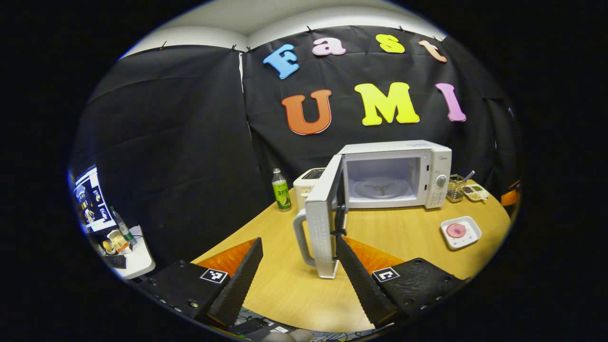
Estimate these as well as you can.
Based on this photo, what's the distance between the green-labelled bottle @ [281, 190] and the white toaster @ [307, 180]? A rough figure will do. roughly 125 millimeters
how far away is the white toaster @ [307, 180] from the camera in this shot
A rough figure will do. Estimated at 508 millimeters.
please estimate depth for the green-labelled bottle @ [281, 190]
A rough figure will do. Maybe 573 millimeters.
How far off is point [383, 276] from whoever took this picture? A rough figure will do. That's 60 millimeters.
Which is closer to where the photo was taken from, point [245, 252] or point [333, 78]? Point [245, 252] sits closer.
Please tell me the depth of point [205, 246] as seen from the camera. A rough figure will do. Roughly 663 millimeters from the viewpoint.
